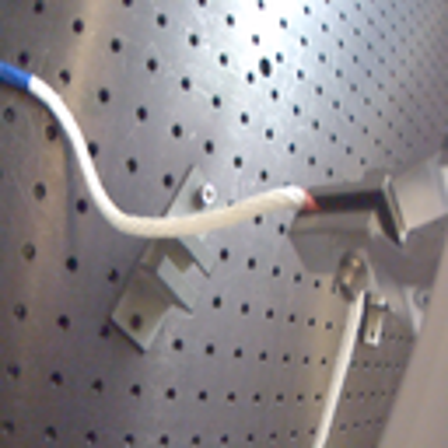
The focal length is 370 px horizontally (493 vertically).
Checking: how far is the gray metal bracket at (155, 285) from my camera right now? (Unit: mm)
207 millimeters
